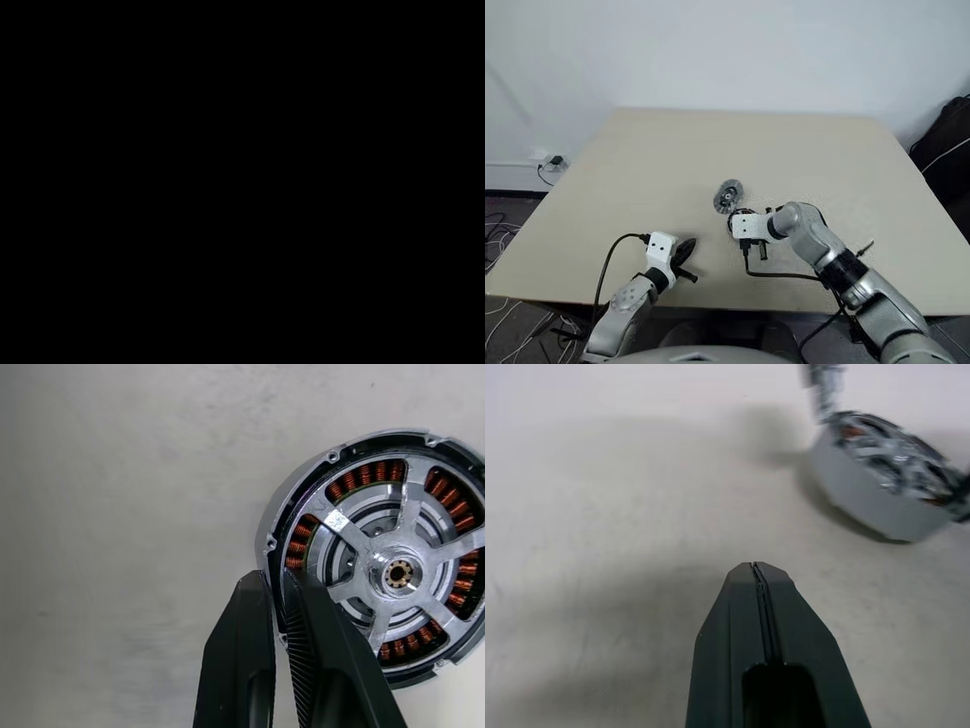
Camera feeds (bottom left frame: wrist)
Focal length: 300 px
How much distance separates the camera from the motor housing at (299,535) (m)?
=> 0.097 meters.
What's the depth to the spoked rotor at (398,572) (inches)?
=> 3.7 inches.
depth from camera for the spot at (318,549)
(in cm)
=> 9.7 centimeters.
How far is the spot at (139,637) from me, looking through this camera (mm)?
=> 107 millimeters.
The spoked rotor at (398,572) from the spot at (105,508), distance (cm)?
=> 9.9 centimeters.
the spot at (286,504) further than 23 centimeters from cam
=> No.
